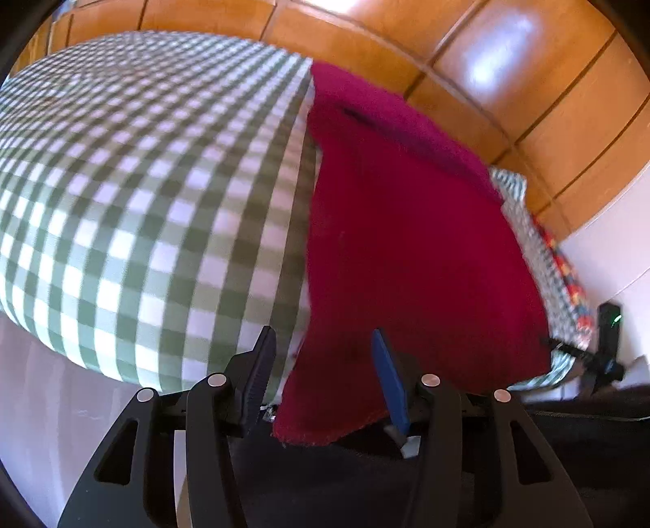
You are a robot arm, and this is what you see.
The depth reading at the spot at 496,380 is 170 millimeters.
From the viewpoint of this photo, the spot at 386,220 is 194 millimeters away.
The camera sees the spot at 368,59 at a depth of 433 millimeters.
